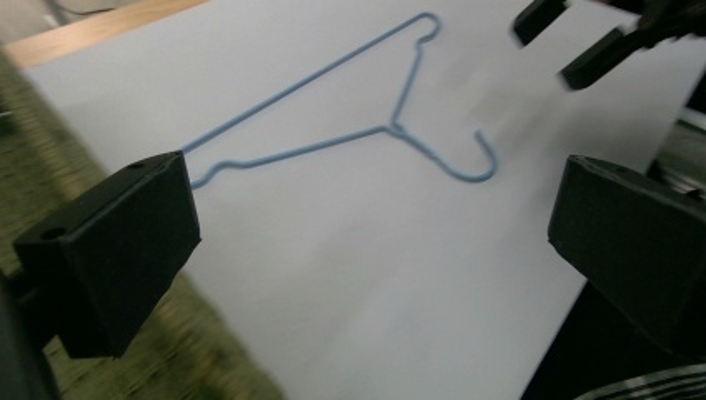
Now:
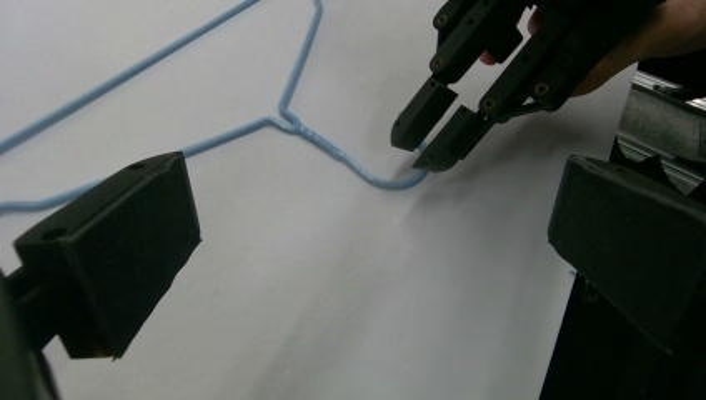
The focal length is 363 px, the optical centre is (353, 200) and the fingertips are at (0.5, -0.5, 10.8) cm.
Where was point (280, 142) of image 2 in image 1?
[389, 144]
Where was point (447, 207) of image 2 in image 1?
[509, 199]
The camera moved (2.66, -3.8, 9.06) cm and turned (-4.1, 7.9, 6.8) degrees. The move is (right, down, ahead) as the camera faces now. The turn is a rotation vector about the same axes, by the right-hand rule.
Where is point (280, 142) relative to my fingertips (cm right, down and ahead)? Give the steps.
Match in image 1: (389, 144)
Lens distortion: small
Without the rotation = (389, 144) rotated by (4.1, -7.9, -6.8) degrees = (331, 116)
Disparity in x = 331 - 280 = 51 px
Pixels from centre = 331 - 353 = -22 px
Depth = (focal length * move right - pixels from centre * move ahead) / disparity = (363 * 2.66 - (-22) * 9.06) / 51 = (965.58 - (-199.32)) / 51 = 1164.9 / 51 = 22.8 cm
Right of the camera = (x - centre x) * depth / focal length = (280 - 353) * 22.8 / 363 = -4.6 cm
Down from the camera = (y - centre y) * depth / focal length = (142 - 200) * 22.8 / 363 = -3.6 cm
Offset = (right, down, depth) - fingertips = (-4.6, -3.6, 22.8) - (0.5, -0.5, 10.8) = (-5.1, -3.1, 12.0) cm
Between the fingers? no
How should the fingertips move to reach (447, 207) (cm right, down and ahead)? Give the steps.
Match in image 1: (509, 199)
Lens distortion: small
Without the rotation = (509, 199) rotated by (4.1, -7.9, -6.8) degrees = (451, 159)
Disparity in y = 159 - 207 = -48 px
Pixels from centre = 159 - 200 = -41 px
Depth = (focal length * move down - pixels from centre * move ahead) / disparity = (363 * (-3.8) - (-41) * 9.06) / (-48) = (-1379.4 - (-371.46)) / (-48) = -1007.94 / (-48) = 21.0 cm
Right of the camera = (x - centre x) * depth / focal length = (447 - 353) * 21.0 / 363 = 5.4 cm
Down from the camera = (y - centre y) * depth / focal length = (207 - 200) * 21.0 / 363 = 0.4 cm
Offset = (right, down, depth) - fingertips = (5.4, 0.4, 21.0) - (0.5, -0.5, 10.8) = (4.9, 0.9, 10.2) cm
Between the fingers? no
